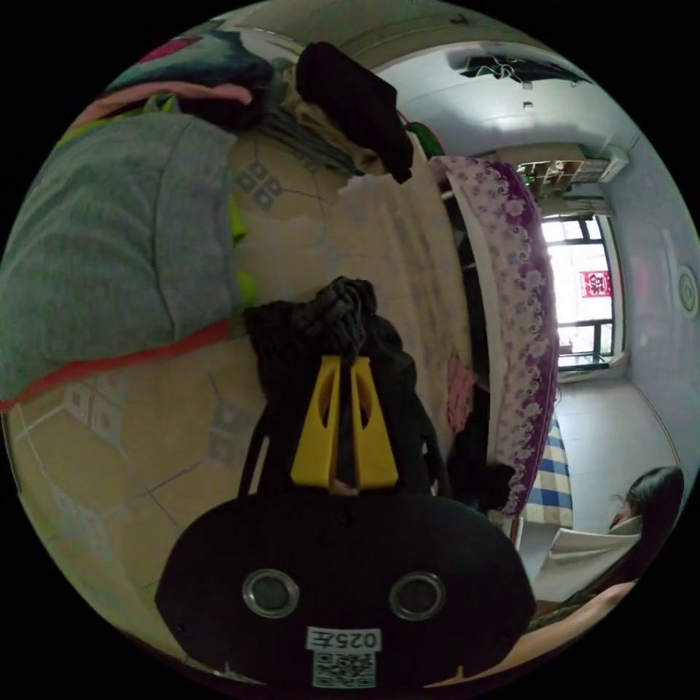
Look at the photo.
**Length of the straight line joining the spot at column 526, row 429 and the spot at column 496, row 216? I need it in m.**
Approx. 1.384 m.

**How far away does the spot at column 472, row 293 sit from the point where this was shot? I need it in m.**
Approx. 1.110 m.

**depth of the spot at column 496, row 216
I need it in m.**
Approx. 0.808 m.

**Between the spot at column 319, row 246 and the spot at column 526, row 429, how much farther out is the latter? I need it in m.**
Approx. 0.706 m.

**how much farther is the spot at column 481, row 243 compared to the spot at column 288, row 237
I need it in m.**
Approx. 0.591 m.

